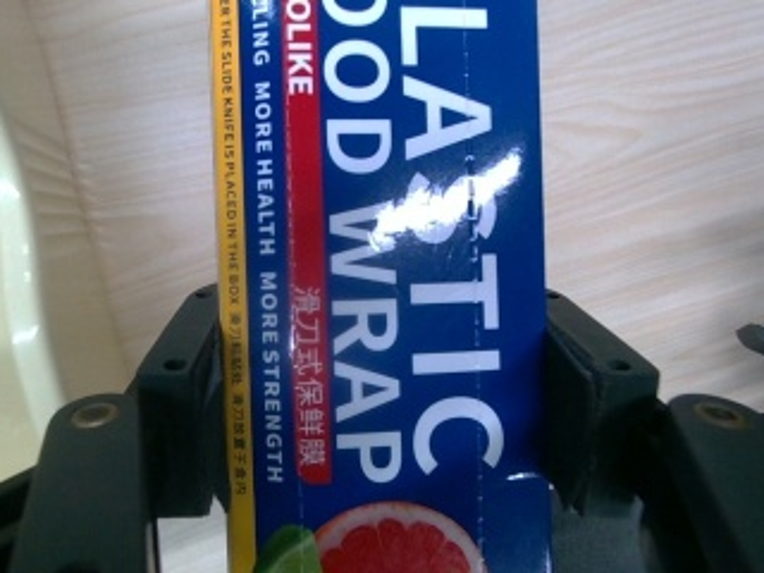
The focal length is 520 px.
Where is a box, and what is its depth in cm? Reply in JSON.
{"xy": [380, 242], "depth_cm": 8.4}
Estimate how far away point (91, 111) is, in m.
0.282
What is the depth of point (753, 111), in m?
0.374
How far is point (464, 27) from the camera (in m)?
0.085
